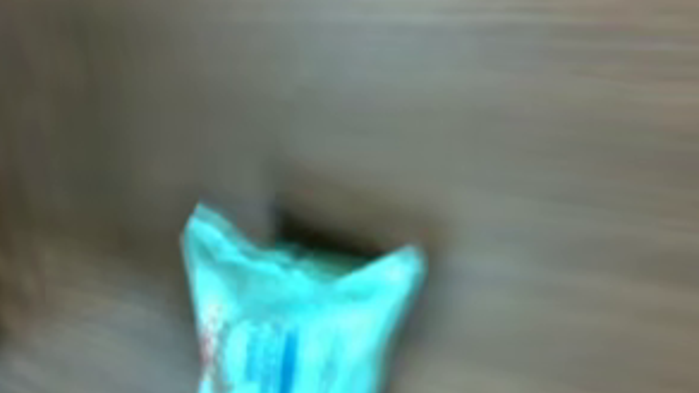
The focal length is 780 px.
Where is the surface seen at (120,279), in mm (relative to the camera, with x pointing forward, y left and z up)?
(344, 101, -37)

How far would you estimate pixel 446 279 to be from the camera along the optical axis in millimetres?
262

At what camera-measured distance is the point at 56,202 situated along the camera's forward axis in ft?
1.12

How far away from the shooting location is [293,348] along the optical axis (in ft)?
0.83

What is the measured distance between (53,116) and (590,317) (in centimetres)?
22.2

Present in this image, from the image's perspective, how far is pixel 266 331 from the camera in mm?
250

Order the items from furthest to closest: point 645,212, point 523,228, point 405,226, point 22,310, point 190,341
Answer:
point 22,310
point 190,341
point 405,226
point 523,228
point 645,212

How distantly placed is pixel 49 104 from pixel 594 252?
0.723 feet

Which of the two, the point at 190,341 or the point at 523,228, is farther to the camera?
the point at 190,341

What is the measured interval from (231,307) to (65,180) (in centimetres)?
12.5

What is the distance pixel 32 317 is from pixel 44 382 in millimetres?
45

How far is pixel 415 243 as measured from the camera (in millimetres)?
262

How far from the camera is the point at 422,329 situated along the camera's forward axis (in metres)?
0.28

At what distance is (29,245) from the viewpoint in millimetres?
364

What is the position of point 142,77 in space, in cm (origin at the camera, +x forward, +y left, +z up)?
(28.7, 7.7, 4.4)

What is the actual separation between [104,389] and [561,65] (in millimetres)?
284

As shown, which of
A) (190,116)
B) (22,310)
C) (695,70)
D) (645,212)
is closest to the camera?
(695,70)

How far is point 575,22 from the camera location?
207 mm

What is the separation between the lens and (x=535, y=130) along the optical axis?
0.739ft

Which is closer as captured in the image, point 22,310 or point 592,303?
point 592,303

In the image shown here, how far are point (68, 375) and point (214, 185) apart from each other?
170 millimetres

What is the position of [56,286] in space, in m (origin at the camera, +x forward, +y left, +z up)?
(0.370, 0.140, -0.043)

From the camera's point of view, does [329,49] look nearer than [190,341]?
Yes
